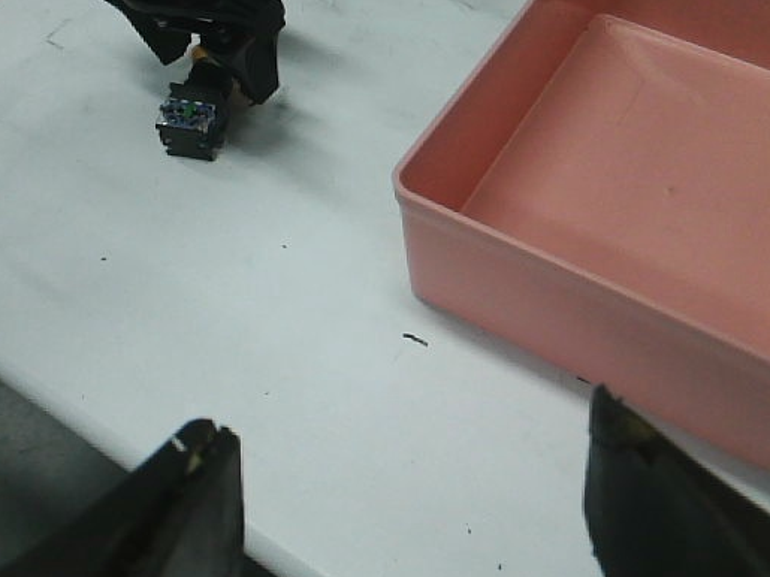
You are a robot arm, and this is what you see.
<question>distance from camera to the pink bin at x=640, y=195 in cm?</question>
<answer>~47.1 cm</answer>
<question>Side offset from my fingertips to the pink bin at x=640, y=195 in cm?</question>
<answer>15.1 cm right</answer>
